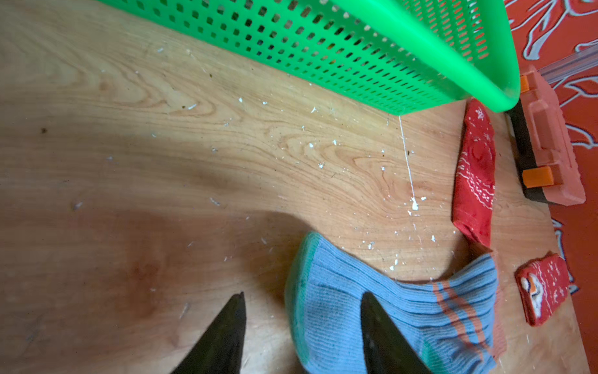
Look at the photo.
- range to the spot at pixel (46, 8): 10.8 cm
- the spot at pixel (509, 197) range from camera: 39.1 cm
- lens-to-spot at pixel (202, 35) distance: 13.4 cm
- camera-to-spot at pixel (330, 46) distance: 13.3 cm
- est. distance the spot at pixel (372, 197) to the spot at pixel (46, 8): 23.8 cm
